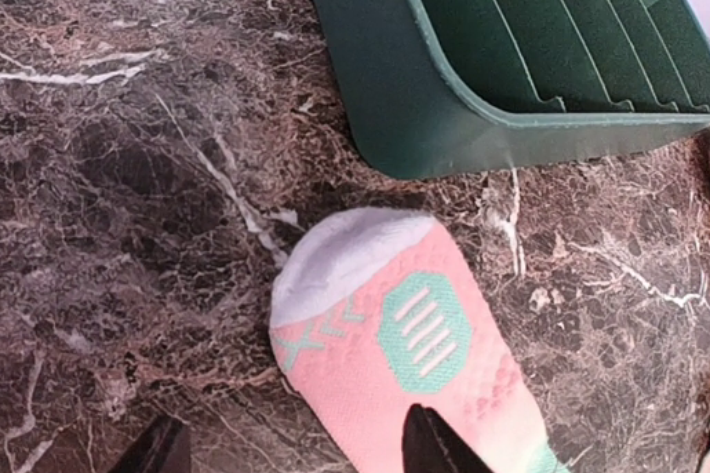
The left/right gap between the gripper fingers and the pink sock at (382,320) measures 0.034m right.
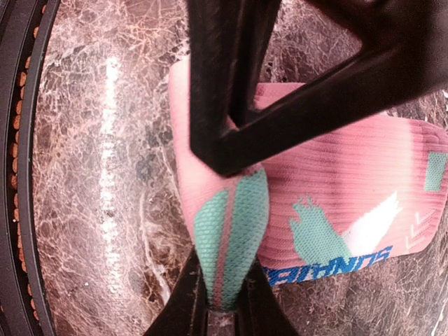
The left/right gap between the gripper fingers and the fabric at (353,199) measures 0.060m right.
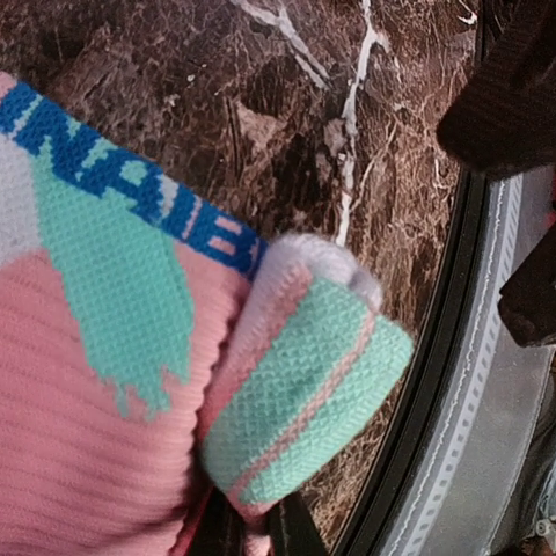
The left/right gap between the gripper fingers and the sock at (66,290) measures 0.031m left.
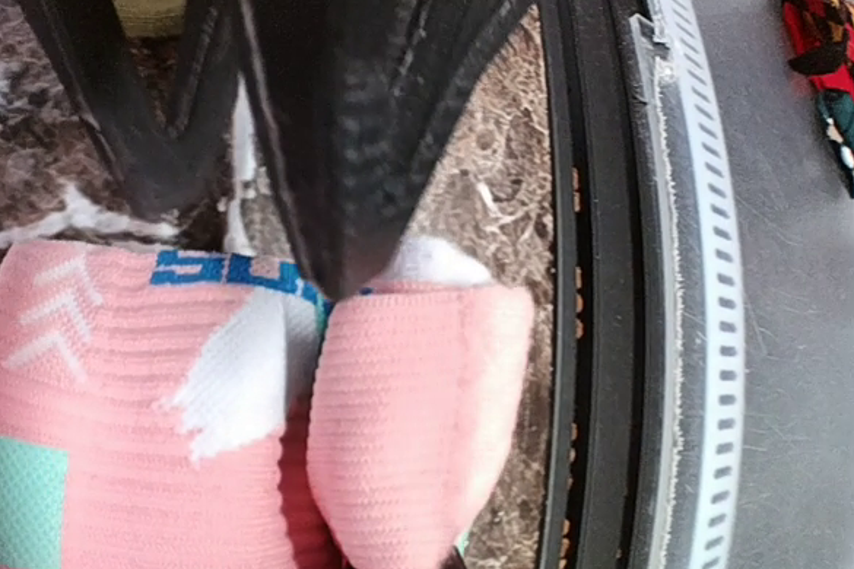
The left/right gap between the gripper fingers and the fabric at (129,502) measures 0.046m left.
